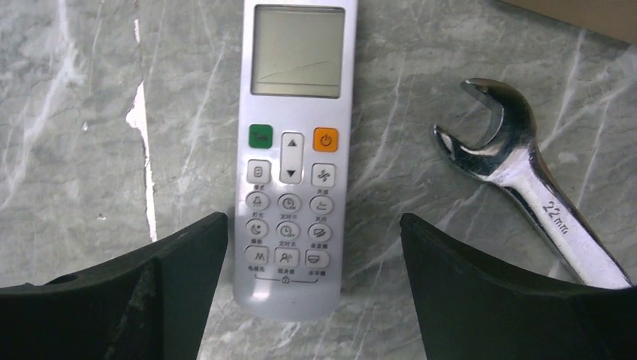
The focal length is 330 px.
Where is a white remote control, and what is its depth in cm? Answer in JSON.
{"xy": [299, 31], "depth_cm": 13.0}
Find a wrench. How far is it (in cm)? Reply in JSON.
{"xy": [502, 161], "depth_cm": 14.3}
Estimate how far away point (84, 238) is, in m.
0.16
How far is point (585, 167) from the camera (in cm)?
15.2
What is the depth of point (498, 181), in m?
0.14
